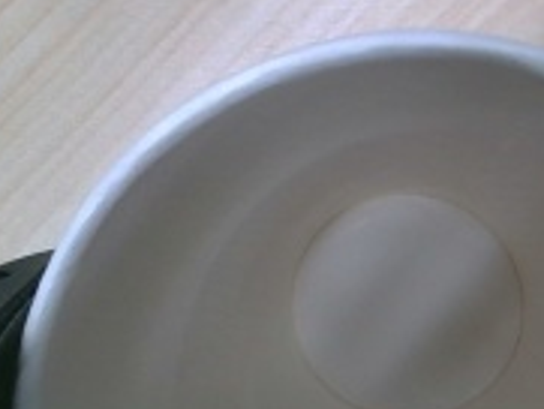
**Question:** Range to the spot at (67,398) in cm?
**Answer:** 7.1 cm

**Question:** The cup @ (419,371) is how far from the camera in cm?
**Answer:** 13.6 cm

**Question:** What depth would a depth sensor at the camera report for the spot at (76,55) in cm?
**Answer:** 18.1 cm

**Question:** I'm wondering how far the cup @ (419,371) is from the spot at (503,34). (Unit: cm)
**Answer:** 9.1 cm

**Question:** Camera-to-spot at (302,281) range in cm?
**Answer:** 14.0 cm

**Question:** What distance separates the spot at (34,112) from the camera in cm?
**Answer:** 18.2 cm

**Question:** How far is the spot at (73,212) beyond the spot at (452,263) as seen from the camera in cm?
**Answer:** 4.7 cm

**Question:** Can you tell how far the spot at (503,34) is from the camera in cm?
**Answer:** 16.9 cm

